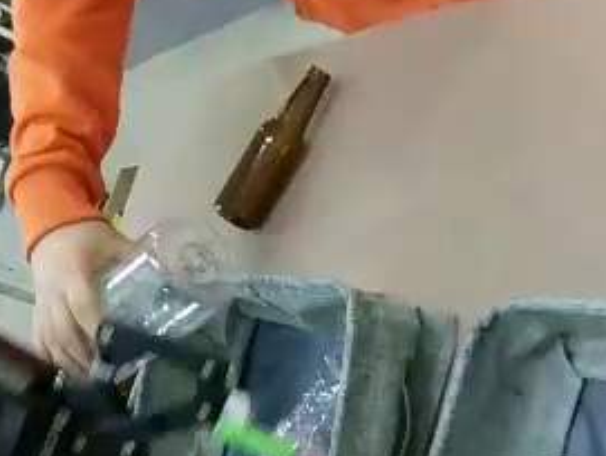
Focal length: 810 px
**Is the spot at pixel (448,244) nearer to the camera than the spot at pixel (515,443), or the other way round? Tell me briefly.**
the spot at pixel (515,443)

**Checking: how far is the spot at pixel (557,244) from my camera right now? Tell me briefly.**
It's 22.7 in away.

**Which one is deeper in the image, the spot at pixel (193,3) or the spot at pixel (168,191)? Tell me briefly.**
Probably the spot at pixel (193,3).

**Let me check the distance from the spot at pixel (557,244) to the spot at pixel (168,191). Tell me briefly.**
About 25.7 in, straight-line.

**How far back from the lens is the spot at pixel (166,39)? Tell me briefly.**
Around 150.4 in.

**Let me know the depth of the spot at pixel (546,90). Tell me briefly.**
Looks like 25.1 in.

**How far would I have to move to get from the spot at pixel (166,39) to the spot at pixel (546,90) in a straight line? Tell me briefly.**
About 133.7 in apart.

